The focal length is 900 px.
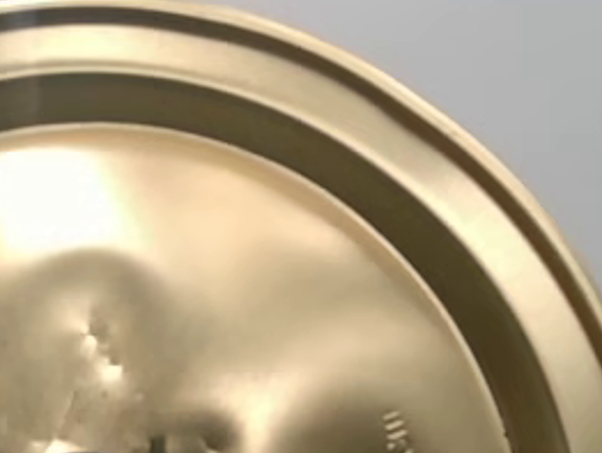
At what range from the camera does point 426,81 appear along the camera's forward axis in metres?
0.310

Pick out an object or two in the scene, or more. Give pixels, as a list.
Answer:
- lid (338, 309)

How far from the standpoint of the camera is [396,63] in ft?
1.022

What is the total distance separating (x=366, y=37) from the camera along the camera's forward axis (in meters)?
0.313

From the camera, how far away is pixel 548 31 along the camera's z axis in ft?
1.049

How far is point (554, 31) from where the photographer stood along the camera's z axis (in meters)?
0.320

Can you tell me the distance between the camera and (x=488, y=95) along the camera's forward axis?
0.309 meters
